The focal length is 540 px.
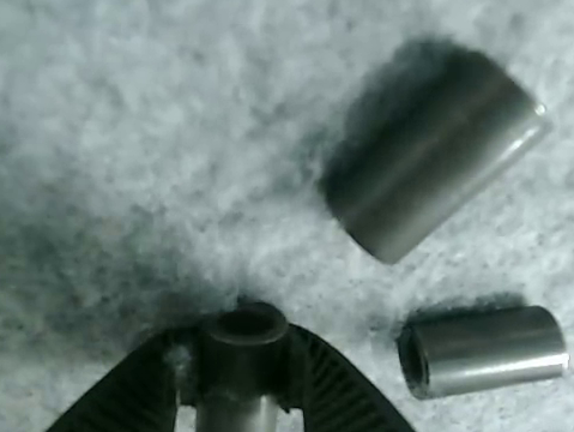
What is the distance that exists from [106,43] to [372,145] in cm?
4.6

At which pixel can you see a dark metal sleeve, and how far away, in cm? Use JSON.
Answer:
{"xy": [237, 397], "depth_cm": 10.3}

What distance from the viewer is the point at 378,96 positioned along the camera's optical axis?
0.092 meters

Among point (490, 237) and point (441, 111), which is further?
point (490, 237)

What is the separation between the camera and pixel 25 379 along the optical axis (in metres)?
0.114

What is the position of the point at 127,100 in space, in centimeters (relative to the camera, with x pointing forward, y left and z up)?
(8.3, 2.5, 1.8)

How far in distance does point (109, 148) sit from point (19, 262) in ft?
0.095

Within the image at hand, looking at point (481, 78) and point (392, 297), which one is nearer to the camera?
point (481, 78)

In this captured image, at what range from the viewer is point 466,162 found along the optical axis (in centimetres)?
8.6

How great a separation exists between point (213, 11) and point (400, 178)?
38 mm

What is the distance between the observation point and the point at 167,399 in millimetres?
97

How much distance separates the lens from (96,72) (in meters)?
0.080

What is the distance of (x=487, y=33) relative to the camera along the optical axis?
0.090 meters

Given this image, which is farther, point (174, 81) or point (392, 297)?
point (392, 297)

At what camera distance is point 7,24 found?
0.243ft

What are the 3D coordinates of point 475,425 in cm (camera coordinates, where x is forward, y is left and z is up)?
(16.1, -5.6, -6.2)

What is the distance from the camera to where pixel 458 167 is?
0.086 meters

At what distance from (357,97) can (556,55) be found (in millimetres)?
35
